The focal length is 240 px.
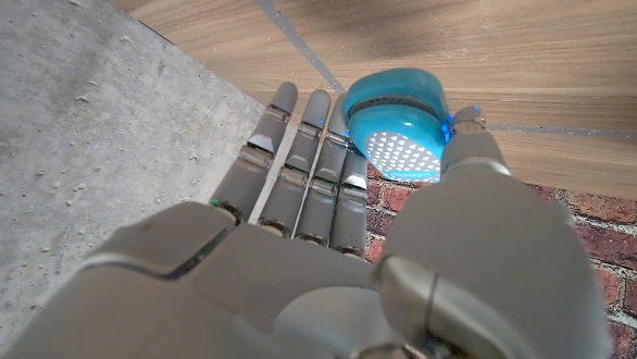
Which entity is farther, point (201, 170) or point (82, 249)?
point (201, 170)

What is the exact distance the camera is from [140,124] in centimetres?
36.0

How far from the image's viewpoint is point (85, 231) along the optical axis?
335mm

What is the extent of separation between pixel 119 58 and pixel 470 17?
400mm

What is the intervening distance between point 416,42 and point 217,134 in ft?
1.197

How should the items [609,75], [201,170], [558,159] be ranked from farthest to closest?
[201,170] > [558,159] > [609,75]

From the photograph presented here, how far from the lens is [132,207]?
0.371m

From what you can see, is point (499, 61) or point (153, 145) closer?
point (499, 61)

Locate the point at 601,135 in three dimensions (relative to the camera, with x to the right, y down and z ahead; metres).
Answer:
(0.303, -0.043, 0.240)

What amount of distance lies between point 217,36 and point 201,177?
0.745ft

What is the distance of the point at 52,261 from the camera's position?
0.317 metres

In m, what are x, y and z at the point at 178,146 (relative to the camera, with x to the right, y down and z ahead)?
(-0.223, -0.049, 0.405)

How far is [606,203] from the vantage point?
397mm

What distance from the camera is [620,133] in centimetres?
22.7

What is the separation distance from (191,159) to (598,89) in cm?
50.5

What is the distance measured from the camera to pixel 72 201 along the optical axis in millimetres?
321

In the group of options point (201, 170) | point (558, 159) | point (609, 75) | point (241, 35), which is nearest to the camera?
point (609, 75)

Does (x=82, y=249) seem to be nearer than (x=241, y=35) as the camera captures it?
No

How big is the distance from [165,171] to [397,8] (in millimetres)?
385

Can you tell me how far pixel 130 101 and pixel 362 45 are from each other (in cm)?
32.0

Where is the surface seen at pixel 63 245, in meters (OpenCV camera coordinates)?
(-0.317, 0.076, 0.321)

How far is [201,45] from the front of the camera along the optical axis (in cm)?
34.1

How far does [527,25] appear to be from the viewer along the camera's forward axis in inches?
6.18
